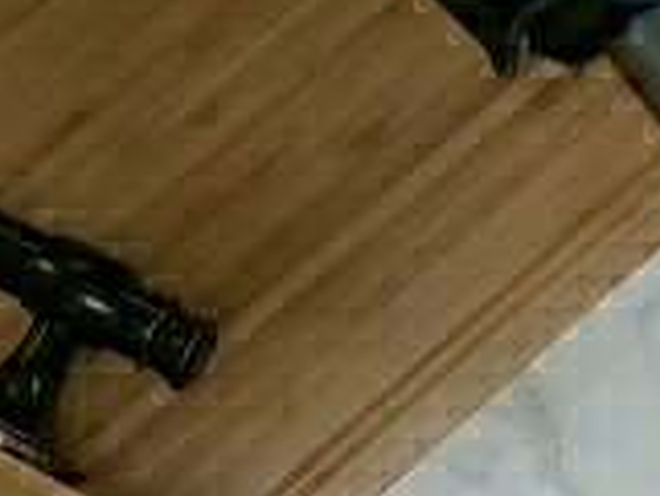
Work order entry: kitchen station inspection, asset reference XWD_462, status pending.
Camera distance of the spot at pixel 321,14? roughly 0.454 meters
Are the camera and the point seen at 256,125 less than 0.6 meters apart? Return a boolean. true
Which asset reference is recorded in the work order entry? XWD_462
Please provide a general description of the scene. The photo looks down at a light brown wooden board with a striped grain and a groove running near one edge. A glossy black object with a cylindrical end enters from the left, and other dark shapes are visible at the upper right. A white surface with grey veining appears in the lower right corner.
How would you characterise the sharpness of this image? Blurry, with visible compression artefacts
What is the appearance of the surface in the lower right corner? White with grey, marble-like veining
